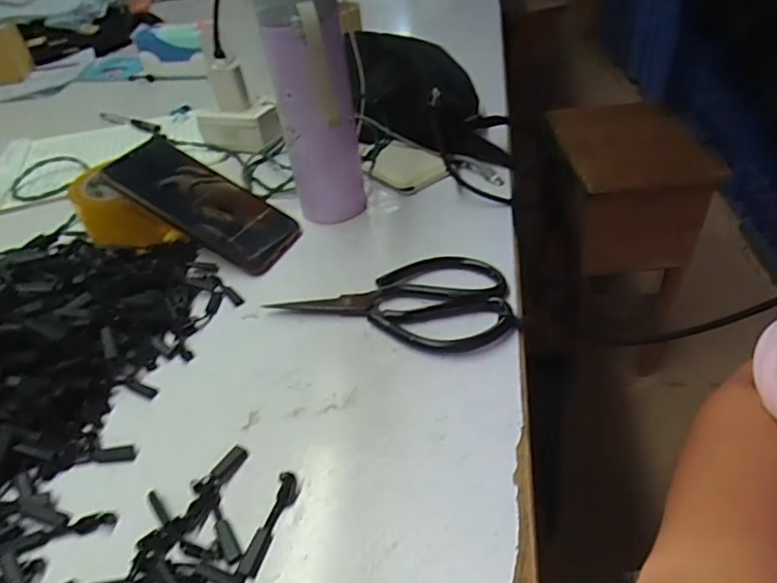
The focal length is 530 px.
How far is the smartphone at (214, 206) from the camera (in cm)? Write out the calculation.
Edge pixels: (124, 154), (283, 254)
Physical size across the line of sight ≈ 16.6 cm
Size in the image = √((283 - 124)² + (254 - 154)²) = 188 px
Depth = focal length · physical size / size in the image = 530 · 16.6 / 188 = 46.8 cm
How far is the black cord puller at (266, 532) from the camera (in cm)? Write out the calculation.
Edge pixels: (293, 472), (243, 580)
Physical size across the line of sight ≈ 6.3 cm
Size in the image = √((293 - 243)² + (580 - 472)²) = 119 px
Depth = focal length · physical size / size in the image = 530 · 6.3 / 119 = 28.1 cm
